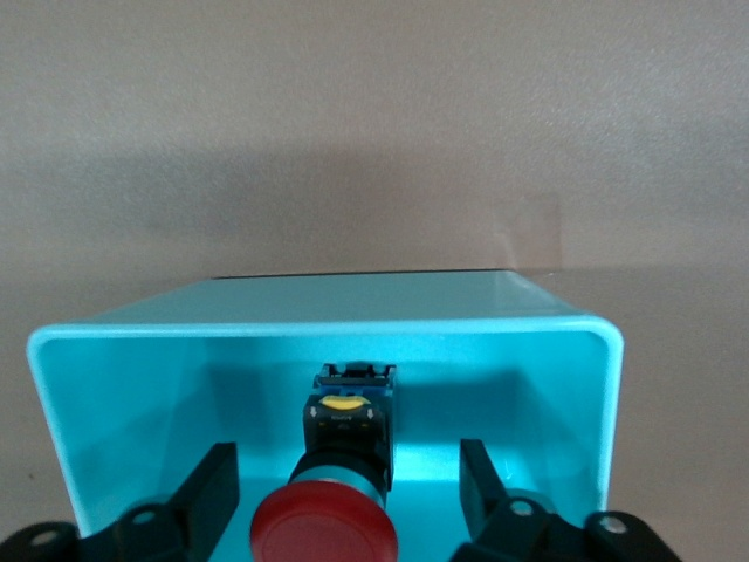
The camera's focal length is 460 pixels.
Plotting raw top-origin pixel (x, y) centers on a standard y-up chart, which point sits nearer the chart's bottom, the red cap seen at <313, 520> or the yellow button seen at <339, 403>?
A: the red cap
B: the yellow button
B: the yellow button

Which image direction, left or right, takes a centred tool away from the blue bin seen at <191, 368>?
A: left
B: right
B: right

